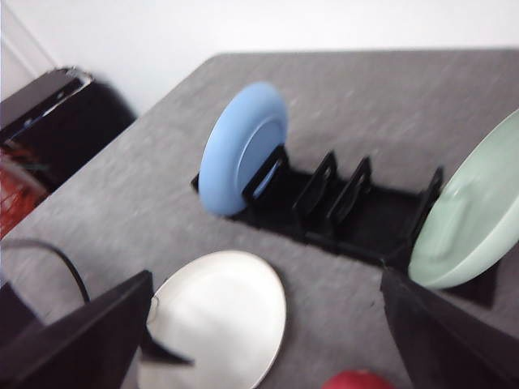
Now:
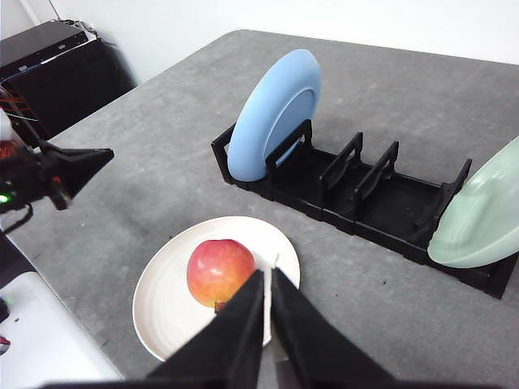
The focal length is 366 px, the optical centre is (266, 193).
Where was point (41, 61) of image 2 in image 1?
[44, 113]
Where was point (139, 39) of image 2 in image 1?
[130, 76]
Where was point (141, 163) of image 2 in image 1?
[135, 206]
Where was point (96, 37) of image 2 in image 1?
[90, 81]
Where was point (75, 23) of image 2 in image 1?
[70, 70]
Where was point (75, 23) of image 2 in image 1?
[69, 71]
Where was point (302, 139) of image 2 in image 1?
[279, 164]
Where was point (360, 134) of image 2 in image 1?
[330, 153]
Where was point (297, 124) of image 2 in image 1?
[268, 153]
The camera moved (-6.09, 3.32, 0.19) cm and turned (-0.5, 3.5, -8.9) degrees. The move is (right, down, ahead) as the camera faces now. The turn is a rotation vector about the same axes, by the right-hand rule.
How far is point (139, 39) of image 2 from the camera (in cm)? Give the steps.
Same point in image 1: (130, 76)
Lens distortion: small
Without the rotation = (130, 76) rotated by (0.5, -3.5, 8.9) degrees = (124, 48)
Shift in x = 124 - 139 = -15 px
Pixels from centre = 124 - 266 = -142 px
Depth = (focal length · move right - pixels from centre · move ahead) / shift = (366 · (-6.09) - (-142) · 0.19) / (-15) = (-2228.94 - (-26.98)) / (-15) = -2201.96 / (-15) = 146.8 cm
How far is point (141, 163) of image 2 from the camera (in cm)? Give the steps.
Same point in image 1: (135, 206)
Lens distortion: small
Without the rotation = (135, 206) rotated by (0.5, -3.5, 8.9) degrees = (109, 180)
Shift in x = 109 - 141 = -32 px
Pixels from centre = 109 - 266 = -157 px
Depth = (focal length · move right - pixels from centre · move ahead) / shift = (366 · (-6.09) - (-157) · 0.19) / (-32) = (-2228.94 - (-29.83)) / (-32) = -2199.11 / (-32) = 68.7 cm
